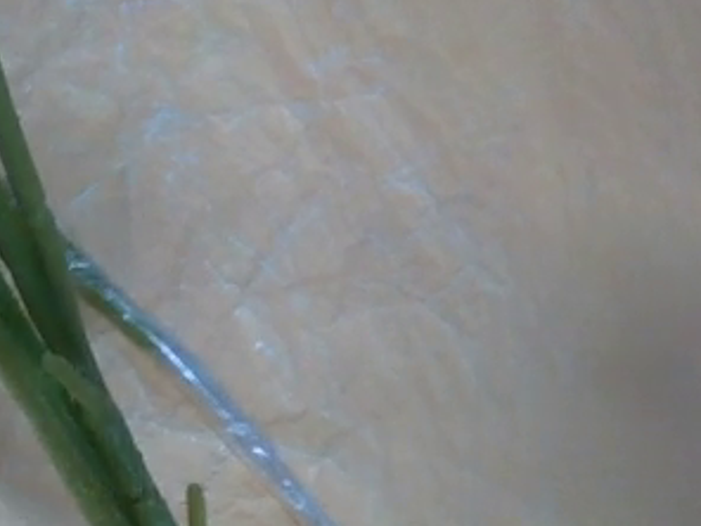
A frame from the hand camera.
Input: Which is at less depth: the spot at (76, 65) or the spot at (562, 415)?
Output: The closer one is the spot at (76, 65).
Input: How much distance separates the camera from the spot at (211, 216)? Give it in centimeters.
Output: It's roughly 16.4 cm from the lens.
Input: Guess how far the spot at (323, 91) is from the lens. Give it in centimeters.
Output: Approximately 18.9 cm.
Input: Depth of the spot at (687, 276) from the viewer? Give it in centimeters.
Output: 30.9 cm.
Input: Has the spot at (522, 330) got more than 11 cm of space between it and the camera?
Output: Yes.
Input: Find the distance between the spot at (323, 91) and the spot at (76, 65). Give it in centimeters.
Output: About 5.7 cm, straight-line.
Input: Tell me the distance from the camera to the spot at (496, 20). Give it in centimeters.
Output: The camera is 23.9 cm from the spot at (496, 20).
